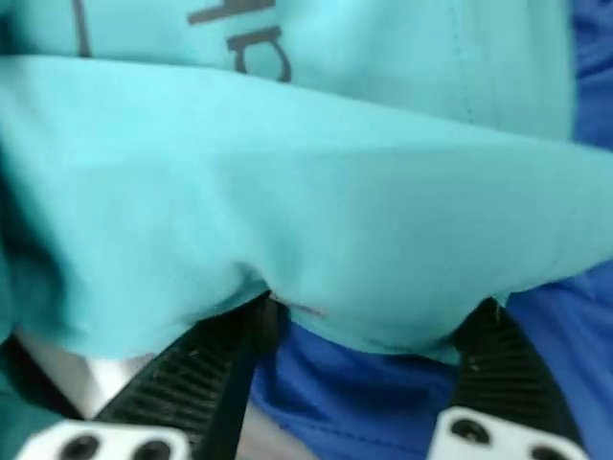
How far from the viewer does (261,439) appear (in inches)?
6.01

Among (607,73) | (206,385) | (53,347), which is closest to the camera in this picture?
(206,385)

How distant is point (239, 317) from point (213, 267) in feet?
0.056

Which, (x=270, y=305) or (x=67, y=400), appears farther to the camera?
(x=67, y=400)

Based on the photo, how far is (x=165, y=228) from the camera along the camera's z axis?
0.105m

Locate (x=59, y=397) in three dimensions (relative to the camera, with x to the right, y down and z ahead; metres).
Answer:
(-0.081, 0.059, 0.150)

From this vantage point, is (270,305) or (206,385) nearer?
(206,385)

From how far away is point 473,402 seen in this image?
0.082 metres

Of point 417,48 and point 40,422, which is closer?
point 417,48

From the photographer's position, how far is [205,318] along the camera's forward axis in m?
0.112

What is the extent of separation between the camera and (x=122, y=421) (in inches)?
3.17

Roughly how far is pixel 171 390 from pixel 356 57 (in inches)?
3.35

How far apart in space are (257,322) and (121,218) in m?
0.043

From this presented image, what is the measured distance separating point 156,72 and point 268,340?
0.244 ft

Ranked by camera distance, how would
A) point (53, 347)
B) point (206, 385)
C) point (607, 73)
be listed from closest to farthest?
point (206, 385) → point (607, 73) → point (53, 347)

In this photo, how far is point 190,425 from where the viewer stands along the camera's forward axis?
0.263ft

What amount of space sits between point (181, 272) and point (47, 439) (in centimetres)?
4.4

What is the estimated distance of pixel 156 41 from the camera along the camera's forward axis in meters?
0.107

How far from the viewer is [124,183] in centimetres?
10.2

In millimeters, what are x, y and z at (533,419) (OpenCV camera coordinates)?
(42, 35, 78)

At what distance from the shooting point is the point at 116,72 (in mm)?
102

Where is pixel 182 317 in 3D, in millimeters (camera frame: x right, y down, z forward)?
(-29, 23, 111)

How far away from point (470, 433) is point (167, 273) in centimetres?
7.4
